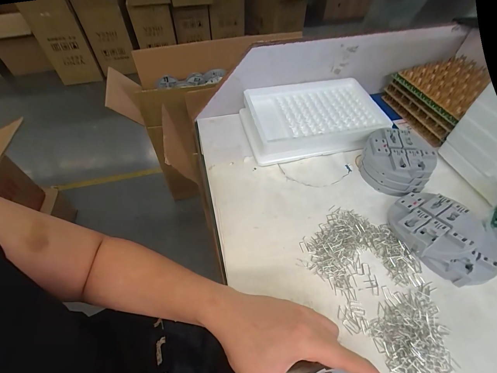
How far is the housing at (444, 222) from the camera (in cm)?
34.3
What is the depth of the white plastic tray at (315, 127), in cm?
48.7
